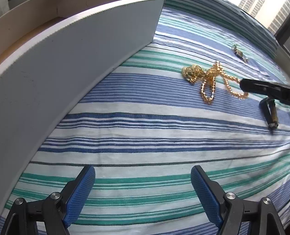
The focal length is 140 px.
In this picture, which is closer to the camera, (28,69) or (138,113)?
(28,69)

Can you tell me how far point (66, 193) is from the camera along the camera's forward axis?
0.224 ft

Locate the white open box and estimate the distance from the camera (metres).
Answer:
[52, 70], 0.093 metres

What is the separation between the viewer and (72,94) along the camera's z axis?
0.455ft

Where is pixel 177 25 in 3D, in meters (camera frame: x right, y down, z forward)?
(0.090, -0.259, 0.326)

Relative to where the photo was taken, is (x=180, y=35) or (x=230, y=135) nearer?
(x=230, y=135)

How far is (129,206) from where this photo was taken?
11.7cm

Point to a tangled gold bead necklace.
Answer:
[208,81]

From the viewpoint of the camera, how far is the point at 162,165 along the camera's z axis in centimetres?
14.4

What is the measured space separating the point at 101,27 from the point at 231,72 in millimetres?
284

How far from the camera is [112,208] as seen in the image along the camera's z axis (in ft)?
0.37

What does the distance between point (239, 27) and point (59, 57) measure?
74.5cm

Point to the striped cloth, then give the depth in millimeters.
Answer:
[143,126], 161 millimeters

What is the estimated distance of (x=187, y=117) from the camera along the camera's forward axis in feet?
0.59

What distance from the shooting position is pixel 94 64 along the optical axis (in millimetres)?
144

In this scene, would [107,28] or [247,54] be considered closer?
[107,28]

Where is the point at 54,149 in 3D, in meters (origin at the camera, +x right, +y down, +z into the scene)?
(-0.097, 0.033, 0.126)

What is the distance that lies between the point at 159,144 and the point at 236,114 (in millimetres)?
155

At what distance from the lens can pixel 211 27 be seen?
15.81 inches

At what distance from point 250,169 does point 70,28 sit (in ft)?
0.91
